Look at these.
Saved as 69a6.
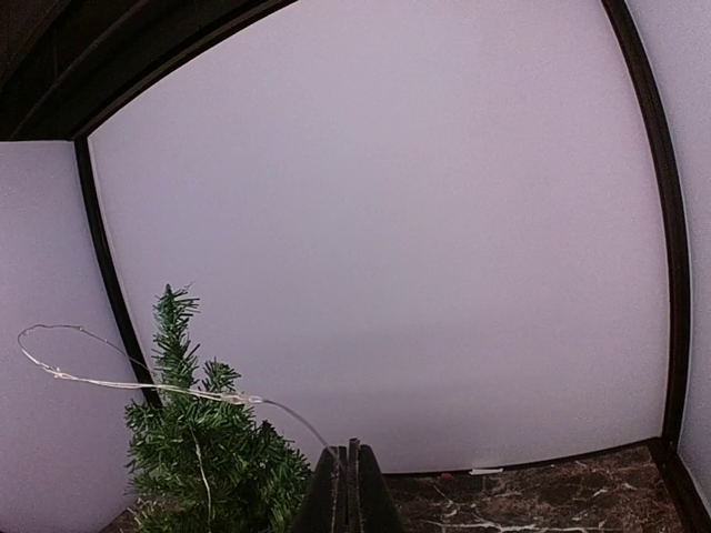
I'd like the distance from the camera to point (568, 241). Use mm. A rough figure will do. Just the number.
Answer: 524
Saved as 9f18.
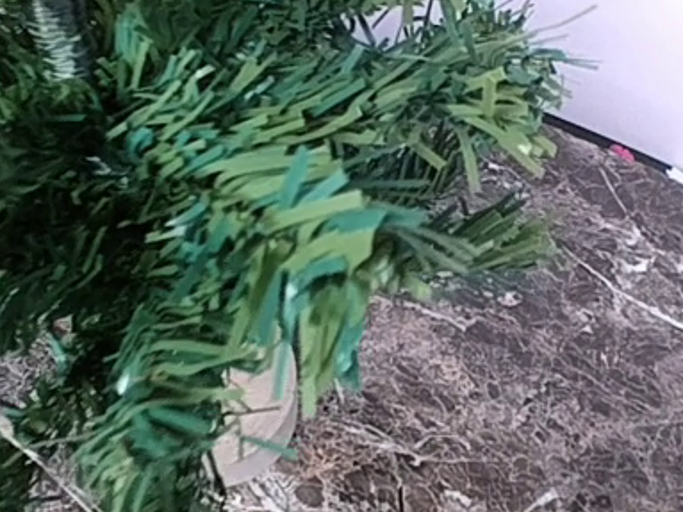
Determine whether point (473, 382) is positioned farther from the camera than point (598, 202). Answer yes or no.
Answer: No
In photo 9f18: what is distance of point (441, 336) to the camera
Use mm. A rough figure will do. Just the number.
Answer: 368
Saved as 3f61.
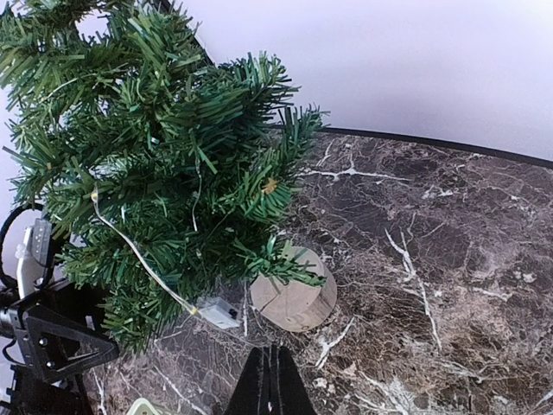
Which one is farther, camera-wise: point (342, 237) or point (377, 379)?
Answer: point (342, 237)
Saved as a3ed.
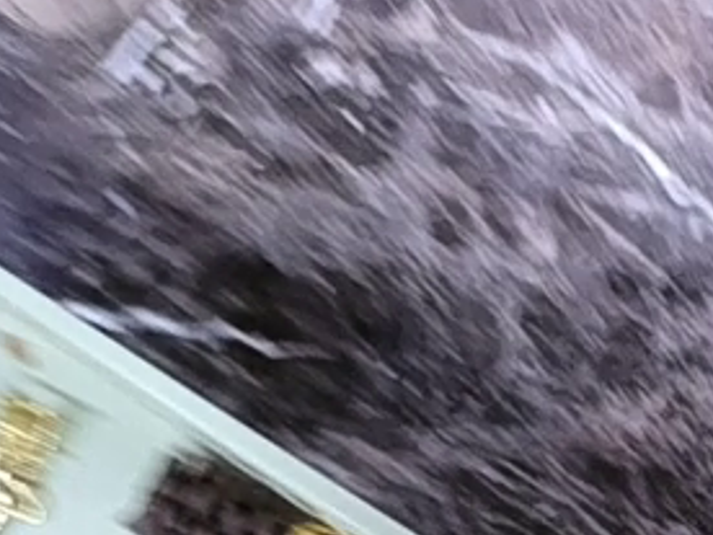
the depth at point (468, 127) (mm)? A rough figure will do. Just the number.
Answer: 282
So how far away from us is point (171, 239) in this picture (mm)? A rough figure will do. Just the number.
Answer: 282
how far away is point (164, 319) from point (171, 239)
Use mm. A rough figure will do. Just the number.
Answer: 27
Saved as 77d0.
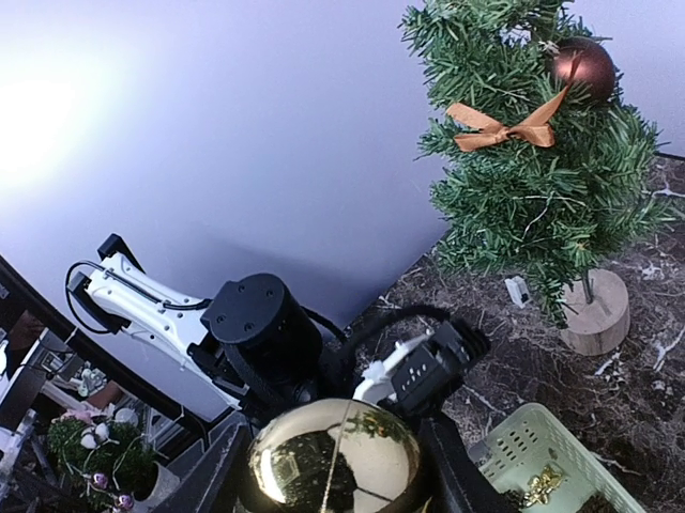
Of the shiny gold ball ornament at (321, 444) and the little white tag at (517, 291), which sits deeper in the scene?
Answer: little white tag
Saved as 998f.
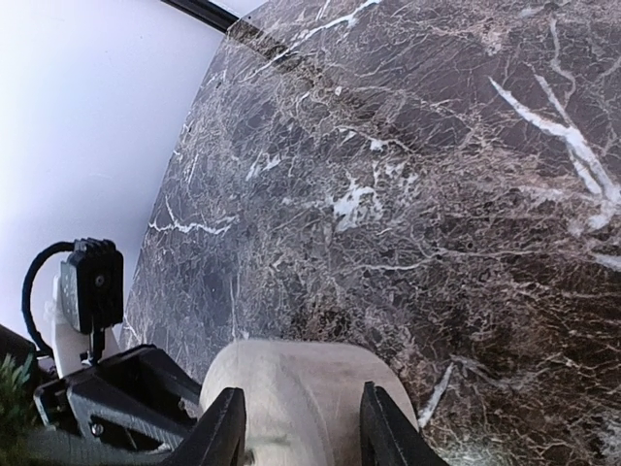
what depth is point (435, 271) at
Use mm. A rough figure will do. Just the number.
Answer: 127
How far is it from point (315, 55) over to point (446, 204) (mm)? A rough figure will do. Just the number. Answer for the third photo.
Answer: 322
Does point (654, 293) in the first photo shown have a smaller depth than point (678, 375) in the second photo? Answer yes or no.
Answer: No
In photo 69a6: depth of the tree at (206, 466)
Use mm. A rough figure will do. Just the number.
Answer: 297
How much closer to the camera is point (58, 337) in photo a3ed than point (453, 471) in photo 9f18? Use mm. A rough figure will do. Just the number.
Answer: 137
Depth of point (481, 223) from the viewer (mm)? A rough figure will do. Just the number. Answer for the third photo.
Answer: 296
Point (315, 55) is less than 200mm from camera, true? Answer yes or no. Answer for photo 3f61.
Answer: No
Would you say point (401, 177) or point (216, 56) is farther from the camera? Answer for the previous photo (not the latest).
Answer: point (401, 177)
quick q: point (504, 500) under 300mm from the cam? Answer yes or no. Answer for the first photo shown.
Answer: No
